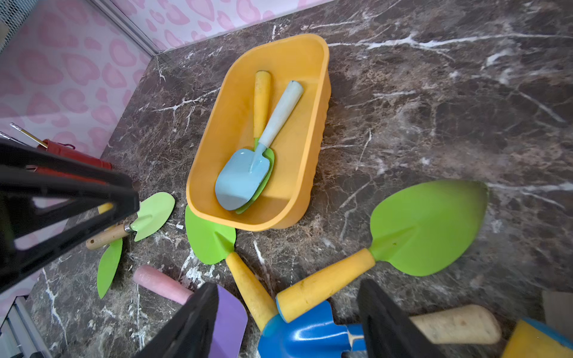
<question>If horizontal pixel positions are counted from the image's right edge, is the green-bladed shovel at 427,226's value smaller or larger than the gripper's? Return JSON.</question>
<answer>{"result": "smaller"}</answer>
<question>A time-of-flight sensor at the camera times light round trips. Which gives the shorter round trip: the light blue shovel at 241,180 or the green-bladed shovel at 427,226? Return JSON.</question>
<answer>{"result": "the green-bladed shovel"}</answer>
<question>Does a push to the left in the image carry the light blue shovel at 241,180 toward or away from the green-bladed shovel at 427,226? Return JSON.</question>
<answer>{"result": "away from"}</answer>
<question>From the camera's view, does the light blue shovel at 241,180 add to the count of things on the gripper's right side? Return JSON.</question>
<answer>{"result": "no"}</answer>
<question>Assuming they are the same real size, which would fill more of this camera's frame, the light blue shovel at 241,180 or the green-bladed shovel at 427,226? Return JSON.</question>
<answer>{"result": "the green-bladed shovel"}</answer>
